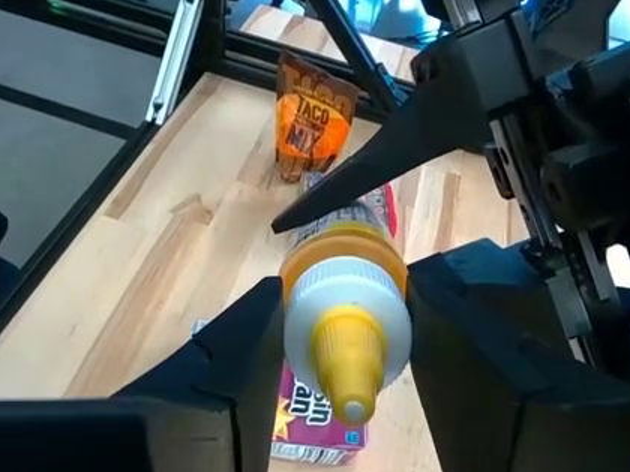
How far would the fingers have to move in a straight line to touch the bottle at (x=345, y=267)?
10mm

